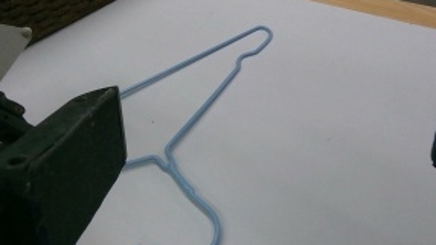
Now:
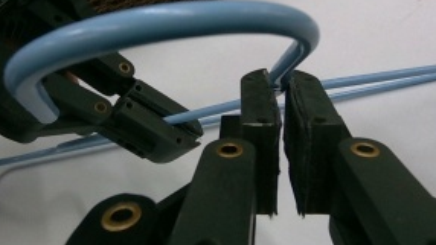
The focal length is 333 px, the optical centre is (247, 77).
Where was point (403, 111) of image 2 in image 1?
[193, 82]
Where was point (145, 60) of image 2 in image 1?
[7, 81]
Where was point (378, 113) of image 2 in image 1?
[179, 85]
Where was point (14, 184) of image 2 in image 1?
out of view
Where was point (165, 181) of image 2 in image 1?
hidden
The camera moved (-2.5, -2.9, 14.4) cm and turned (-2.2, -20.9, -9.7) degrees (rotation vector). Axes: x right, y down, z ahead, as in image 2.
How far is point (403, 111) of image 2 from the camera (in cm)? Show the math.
In image 1: (193, 82)
Lens distortion: small
Corrected for the turn = (193, 82) rotated by (2.2, 20.9, 9.7) degrees = (316, 70)
Parallax in x = 316 − 403 = -87 px
Pixels from centre = 316 − 247 = 69 px
Depth = (focal length × move right − pixels from centre × move ahead) ÷ parallax = (333 × (-2.5) − 69 × 14.4) ÷ (-87) = (-832.5 − 993.6) ÷ (-87) = -1826.1 ÷ (-87) = 21.0 cm
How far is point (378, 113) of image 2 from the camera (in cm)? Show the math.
In image 1: (179, 85)
Lens distortion: small
Corrected for the turn = (179, 85) rotated by (2.2, 20.9, 9.7) degrees = (302, 71)
Parallax in x = 302 − 378 = -76 px
Pixels from centre = 302 − 247 = 55 px
Depth = (focal length × move right − pixels from centre × move ahead) ÷ parallax = (333 × (-2.5) − 55 × 14.4) ÷ (-76) = (-832.5 − 792) ÷ (-76) = -1624.5 ÷ (-76) = 21.4 cm
